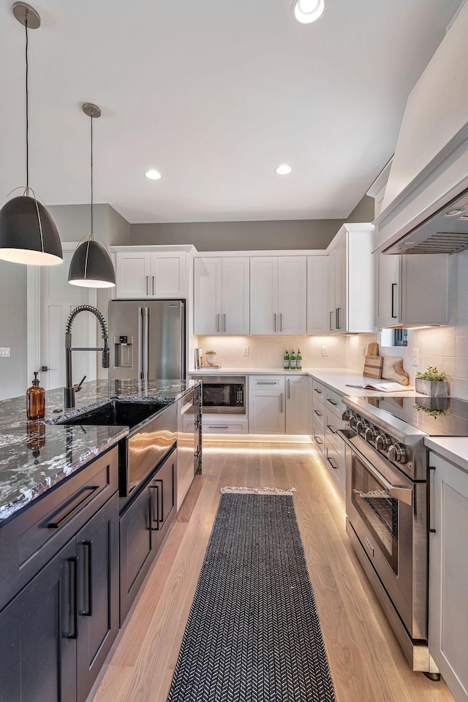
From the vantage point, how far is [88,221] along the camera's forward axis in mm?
4070

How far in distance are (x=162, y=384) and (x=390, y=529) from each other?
74.9 inches

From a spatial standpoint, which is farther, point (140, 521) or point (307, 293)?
point (307, 293)

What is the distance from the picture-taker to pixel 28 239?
4.98ft

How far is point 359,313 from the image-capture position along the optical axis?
10.8 feet

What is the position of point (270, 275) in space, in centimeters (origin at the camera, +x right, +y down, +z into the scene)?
(46, -96, 430)

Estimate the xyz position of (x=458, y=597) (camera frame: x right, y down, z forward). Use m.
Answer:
(0.69, 0.75, 1.03)

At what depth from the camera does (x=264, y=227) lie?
4582mm

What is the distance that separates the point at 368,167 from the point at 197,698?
12.4ft

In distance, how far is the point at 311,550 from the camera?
205 cm

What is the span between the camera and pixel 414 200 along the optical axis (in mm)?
1440

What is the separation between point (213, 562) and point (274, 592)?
39 centimetres

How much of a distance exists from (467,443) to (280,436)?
10.3ft

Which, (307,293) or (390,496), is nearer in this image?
(390,496)

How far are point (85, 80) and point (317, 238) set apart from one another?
316cm

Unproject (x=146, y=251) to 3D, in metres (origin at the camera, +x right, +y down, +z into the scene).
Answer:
(-1.07, -1.22, 4.14)

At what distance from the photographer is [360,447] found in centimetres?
182

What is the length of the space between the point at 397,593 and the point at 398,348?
2041 mm

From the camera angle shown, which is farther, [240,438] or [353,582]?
[240,438]

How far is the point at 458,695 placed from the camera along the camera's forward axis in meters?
1.04

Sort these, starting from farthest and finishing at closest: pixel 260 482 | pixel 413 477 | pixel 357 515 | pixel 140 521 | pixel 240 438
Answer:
1. pixel 240 438
2. pixel 260 482
3. pixel 357 515
4. pixel 140 521
5. pixel 413 477

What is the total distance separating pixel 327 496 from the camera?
274 cm

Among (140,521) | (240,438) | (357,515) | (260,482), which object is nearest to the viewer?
(140,521)
